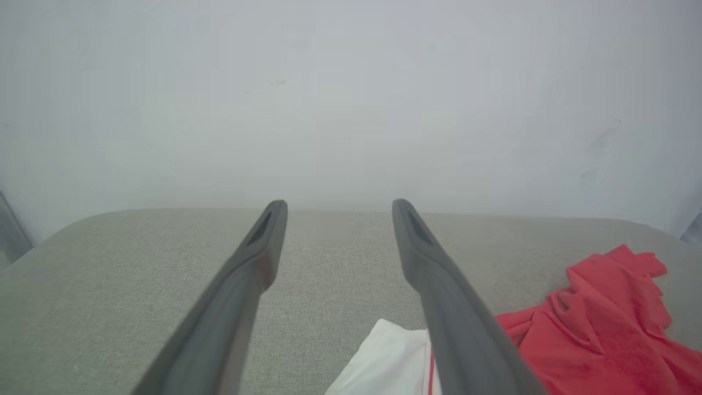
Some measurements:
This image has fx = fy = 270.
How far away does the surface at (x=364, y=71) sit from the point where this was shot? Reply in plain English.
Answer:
I'd say 20.7 inches.
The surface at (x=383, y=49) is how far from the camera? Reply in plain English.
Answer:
Maybe 20.1 inches.
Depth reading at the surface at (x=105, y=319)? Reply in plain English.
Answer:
9.8 inches.
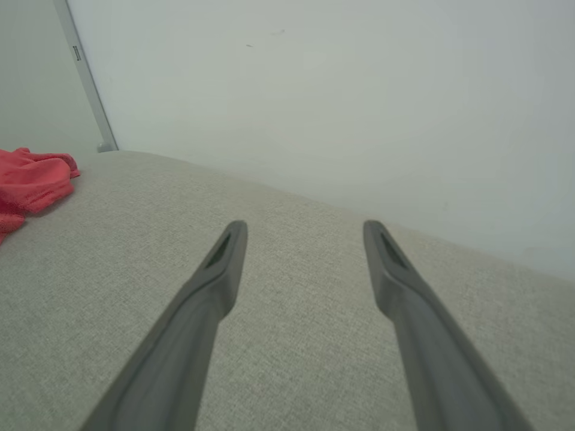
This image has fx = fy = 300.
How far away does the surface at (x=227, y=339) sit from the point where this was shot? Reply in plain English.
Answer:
I'd say 7.8 inches.
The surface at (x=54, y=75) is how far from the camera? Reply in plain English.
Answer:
Maybe 30.9 inches.
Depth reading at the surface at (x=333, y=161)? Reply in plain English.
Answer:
21.0 inches.
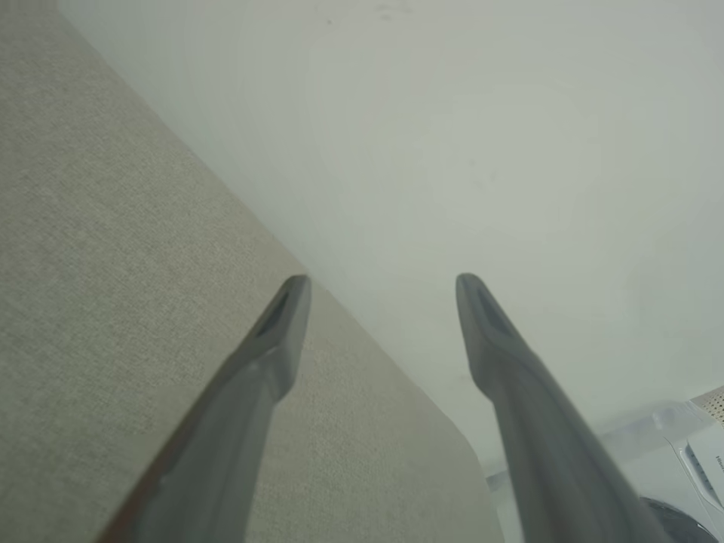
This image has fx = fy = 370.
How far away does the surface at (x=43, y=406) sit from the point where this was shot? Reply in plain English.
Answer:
I'd say 6.8 inches.
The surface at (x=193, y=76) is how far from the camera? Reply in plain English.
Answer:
Maybe 20.6 inches.
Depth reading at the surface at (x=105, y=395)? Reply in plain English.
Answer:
7.8 inches.
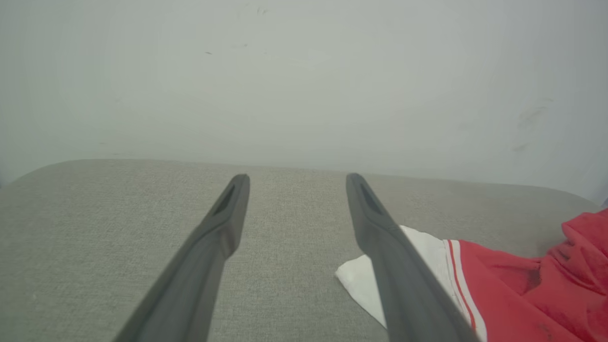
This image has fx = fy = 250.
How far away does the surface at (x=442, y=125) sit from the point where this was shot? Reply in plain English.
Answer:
I'd say 24.9 inches.
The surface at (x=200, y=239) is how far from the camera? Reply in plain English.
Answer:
Maybe 2.8 inches.
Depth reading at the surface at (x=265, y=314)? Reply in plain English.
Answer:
8.3 inches.
